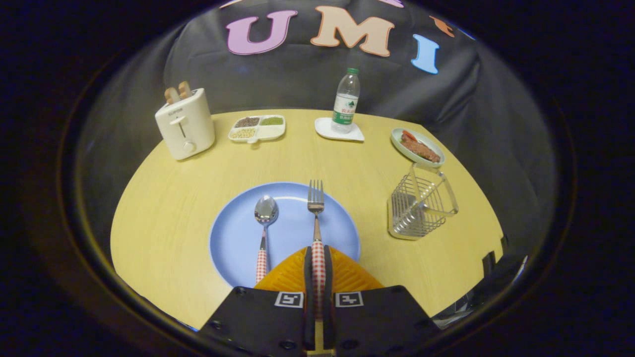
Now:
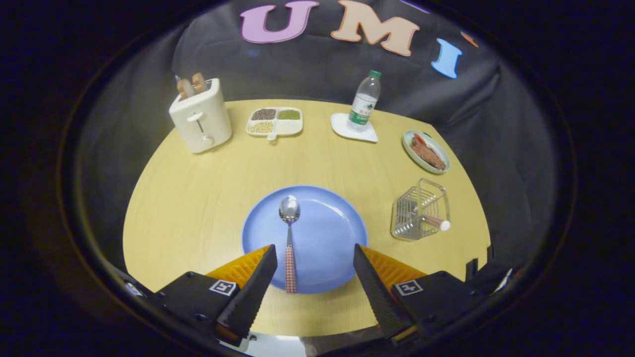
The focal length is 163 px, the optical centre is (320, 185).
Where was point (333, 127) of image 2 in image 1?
[316, 130]
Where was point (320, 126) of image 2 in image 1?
[303, 130]
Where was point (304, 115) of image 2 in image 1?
[287, 121]
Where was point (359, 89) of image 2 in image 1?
[339, 89]
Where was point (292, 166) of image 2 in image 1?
[273, 167]
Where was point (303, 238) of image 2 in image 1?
[281, 240]
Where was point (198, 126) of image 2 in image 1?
[181, 131]
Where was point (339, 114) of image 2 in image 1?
[323, 118]
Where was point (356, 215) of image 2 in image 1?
[344, 213]
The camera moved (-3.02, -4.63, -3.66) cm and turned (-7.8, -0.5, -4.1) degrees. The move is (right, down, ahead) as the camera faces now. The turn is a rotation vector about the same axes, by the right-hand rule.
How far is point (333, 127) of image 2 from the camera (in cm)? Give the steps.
Match in image 1: (316, 130)
Lens distortion: too large to triangulate
Depth by eye ~ 45.9 cm
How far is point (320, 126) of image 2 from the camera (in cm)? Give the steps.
Match in image 1: (303, 130)
Lens distortion: too large to triangulate
Depth by eye ~ 46.6 cm
